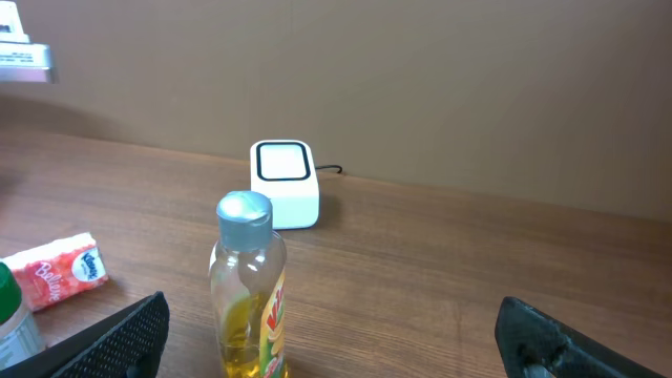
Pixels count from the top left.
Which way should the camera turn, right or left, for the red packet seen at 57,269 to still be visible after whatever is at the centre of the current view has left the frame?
left
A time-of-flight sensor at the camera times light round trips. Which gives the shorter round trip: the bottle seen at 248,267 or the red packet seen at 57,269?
the bottle
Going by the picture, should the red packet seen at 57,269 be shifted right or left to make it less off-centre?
right
